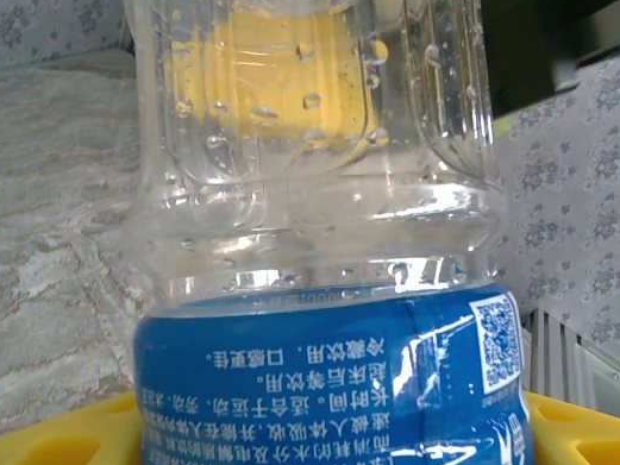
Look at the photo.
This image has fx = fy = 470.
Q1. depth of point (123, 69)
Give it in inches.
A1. 25.4 inches

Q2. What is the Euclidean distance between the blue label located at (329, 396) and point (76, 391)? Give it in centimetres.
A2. 33.7 centimetres

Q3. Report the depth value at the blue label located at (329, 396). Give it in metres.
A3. 0.052 metres

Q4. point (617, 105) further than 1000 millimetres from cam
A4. nope

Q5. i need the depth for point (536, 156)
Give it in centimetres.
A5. 59.0 centimetres

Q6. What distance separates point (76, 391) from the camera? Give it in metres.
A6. 0.331 metres

